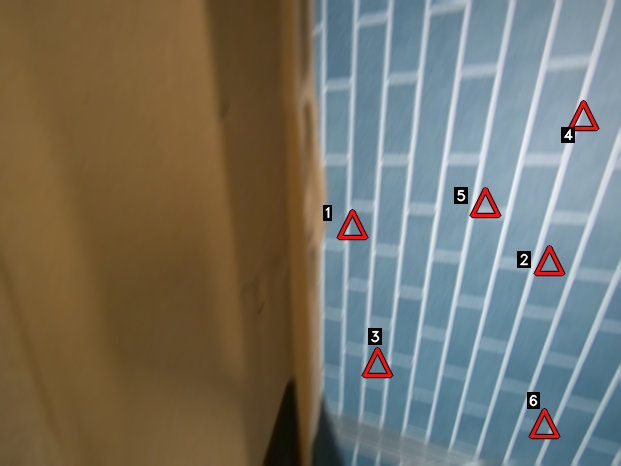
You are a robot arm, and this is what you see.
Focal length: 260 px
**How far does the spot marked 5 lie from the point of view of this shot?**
35.6 cm.

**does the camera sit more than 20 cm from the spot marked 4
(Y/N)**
Y.

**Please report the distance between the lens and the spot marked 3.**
47.8 cm from the camera.

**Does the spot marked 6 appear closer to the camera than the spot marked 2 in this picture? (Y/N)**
N.

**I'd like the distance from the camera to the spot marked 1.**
42.0 cm from the camera.

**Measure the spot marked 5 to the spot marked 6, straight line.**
Looks like 35.0 cm.

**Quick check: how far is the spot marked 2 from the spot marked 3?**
That's roughly 29.3 cm.

